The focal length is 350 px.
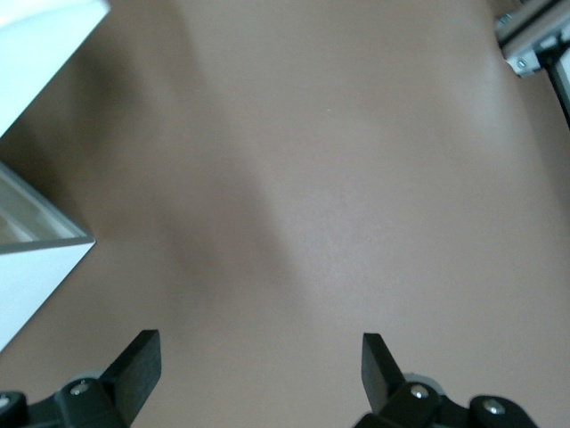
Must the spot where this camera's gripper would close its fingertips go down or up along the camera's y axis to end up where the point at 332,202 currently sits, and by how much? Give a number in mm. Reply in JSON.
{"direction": "up", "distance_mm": 75}

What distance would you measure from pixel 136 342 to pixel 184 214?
30.8cm

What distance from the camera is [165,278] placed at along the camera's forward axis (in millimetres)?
430

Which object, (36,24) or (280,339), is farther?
(280,339)

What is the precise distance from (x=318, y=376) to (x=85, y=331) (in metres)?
0.299

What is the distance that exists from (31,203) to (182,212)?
0.181 m

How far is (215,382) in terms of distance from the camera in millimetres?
430

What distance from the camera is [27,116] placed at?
43.3 centimetres

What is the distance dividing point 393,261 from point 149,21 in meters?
0.430

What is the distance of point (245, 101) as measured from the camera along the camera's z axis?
1.413ft

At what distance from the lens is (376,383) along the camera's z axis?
12.4cm

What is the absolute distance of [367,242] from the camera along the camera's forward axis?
1.408 feet

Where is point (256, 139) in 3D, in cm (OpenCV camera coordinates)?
(-3.9, -9.5, 43.0)

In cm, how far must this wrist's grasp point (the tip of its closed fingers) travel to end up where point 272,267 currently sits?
26.6

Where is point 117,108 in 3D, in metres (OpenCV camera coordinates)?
(-0.215, -0.135, 0.432)

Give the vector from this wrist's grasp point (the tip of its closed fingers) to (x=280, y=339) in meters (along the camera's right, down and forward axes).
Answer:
(0.002, 0.095, 0.265)

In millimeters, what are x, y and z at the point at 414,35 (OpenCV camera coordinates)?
(160, -226, 429)

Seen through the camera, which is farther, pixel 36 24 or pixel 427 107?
pixel 427 107

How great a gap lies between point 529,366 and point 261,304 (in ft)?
1.128

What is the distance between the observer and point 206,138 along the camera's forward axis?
1.414 ft

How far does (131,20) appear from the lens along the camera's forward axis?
0.432 m

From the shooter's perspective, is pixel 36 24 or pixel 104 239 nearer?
pixel 36 24

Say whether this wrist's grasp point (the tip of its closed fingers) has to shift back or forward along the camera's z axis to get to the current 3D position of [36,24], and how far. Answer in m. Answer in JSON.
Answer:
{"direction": "forward", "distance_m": 0.037}

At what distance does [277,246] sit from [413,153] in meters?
0.206

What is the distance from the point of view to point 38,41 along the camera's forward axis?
0.208 metres
